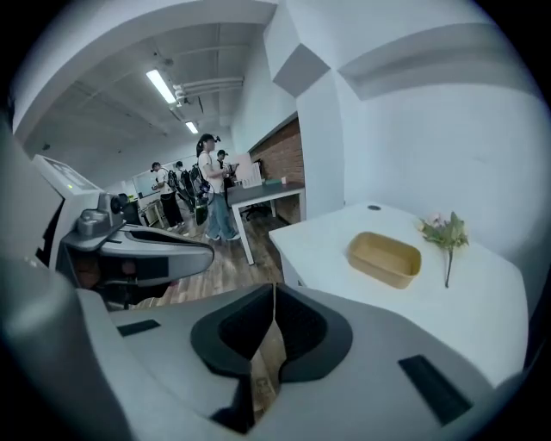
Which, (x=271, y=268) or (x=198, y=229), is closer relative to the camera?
(x=271, y=268)

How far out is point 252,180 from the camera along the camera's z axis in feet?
5.860

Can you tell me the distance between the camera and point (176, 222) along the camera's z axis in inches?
121.30

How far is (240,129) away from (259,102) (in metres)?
1.836

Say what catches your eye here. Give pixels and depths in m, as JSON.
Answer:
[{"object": "container", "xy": [385, 258], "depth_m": 0.270}]

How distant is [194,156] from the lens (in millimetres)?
4778

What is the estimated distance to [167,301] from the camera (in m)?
0.994

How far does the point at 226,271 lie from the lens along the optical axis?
1379 millimetres

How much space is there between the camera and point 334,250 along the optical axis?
0.345 metres

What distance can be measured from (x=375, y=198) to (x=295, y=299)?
0.848 m

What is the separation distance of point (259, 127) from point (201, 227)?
7.575ft

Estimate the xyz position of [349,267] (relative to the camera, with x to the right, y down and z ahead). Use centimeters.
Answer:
(18.3, 11.8, 27.9)

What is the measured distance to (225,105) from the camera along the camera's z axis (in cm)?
312.5

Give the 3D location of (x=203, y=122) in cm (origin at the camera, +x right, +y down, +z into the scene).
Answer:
(-266.5, -367.2, 394.7)

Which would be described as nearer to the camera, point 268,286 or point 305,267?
point 268,286

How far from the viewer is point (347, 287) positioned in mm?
232

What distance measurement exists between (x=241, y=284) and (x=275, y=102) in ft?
6.393

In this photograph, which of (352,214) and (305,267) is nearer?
(305,267)
